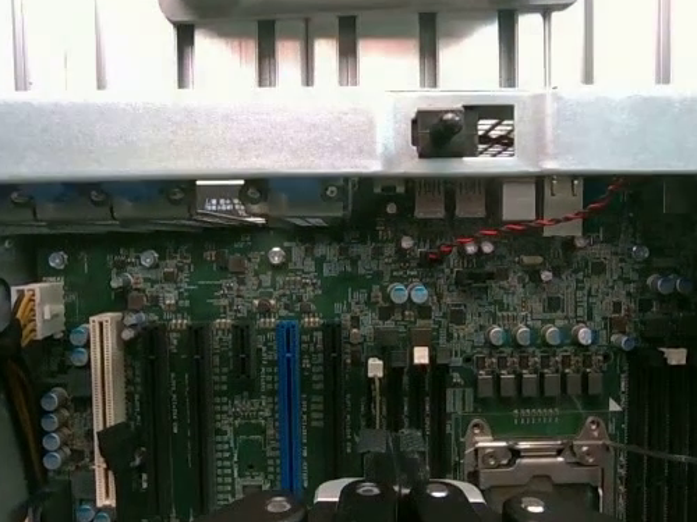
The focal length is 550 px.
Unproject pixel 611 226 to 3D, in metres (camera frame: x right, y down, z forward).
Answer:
(0.124, -0.016, 0.255)

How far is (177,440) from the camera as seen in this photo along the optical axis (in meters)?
0.256

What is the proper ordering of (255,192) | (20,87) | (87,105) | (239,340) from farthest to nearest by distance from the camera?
(20,87), (239,340), (255,192), (87,105)

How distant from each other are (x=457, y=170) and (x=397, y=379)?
164 mm

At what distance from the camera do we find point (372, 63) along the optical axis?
27.0cm

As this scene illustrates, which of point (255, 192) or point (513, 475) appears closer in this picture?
point (255, 192)

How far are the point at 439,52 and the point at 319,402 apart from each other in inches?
7.08

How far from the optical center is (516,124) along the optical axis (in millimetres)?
104

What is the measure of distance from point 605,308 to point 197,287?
191 mm

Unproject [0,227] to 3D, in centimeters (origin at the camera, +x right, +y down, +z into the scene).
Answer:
(-10.4, -1.0, 16.5)

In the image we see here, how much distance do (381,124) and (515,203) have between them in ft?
0.452

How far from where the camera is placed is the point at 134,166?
10.3 cm

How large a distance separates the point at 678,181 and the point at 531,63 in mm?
91

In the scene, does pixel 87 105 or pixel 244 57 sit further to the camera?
pixel 244 57

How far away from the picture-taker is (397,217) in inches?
9.91

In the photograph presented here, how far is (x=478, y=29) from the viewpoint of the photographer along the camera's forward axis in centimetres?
27.0

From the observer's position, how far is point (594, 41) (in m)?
0.270

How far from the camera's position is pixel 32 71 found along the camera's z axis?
267 mm

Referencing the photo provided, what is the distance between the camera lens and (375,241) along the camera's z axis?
0.254 meters

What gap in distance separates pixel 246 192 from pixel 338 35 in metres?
0.156

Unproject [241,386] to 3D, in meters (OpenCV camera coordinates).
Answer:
(-0.049, 0.058, 0.256)

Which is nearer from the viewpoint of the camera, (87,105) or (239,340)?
(87,105)

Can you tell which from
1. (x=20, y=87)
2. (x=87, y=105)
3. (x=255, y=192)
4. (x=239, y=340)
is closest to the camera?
(x=87, y=105)
